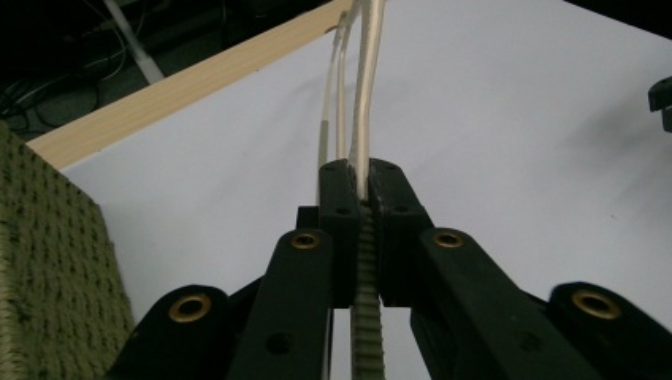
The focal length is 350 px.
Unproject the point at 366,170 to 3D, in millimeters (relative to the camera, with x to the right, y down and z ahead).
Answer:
(10, -6, 111)

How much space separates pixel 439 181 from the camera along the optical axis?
0.31 m

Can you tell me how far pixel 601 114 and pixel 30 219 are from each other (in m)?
0.49

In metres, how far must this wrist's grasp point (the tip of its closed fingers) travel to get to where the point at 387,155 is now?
0.23

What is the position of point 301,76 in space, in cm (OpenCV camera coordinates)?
(-4.1, -13.5, 40.9)

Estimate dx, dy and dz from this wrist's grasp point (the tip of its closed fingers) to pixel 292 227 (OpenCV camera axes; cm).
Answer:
(-4.7, 3.0, 18.5)

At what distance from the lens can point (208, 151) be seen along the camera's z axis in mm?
352

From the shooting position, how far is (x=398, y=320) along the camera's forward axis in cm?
24.7

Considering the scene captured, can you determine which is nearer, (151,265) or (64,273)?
(64,273)

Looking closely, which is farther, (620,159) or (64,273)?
(620,159)

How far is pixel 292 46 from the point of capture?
476mm

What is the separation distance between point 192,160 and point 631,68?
491 mm

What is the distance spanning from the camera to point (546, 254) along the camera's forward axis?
26.9cm

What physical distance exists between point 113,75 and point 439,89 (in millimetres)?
1665

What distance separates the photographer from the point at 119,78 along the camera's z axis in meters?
1.53

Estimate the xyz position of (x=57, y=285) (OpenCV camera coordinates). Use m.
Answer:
(-0.159, 0.054, 0.194)

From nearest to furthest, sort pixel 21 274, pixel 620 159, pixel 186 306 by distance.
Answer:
1. pixel 186 306
2. pixel 21 274
3. pixel 620 159

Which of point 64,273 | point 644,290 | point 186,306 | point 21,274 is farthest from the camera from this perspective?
point 644,290

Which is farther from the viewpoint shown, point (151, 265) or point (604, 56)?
point (604, 56)

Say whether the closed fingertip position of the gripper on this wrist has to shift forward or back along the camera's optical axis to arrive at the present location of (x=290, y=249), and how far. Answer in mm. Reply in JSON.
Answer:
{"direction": "back", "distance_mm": 39}

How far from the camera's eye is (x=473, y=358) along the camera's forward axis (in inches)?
2.04

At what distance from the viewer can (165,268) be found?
281 mm

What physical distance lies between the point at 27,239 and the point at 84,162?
19.1cm

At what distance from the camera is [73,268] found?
22.1 centimetres

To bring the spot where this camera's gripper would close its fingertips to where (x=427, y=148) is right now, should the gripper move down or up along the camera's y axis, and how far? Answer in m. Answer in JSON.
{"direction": "up", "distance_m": 0.043}

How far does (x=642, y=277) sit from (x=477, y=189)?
5.22 inches

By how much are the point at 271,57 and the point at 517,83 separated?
307 mm
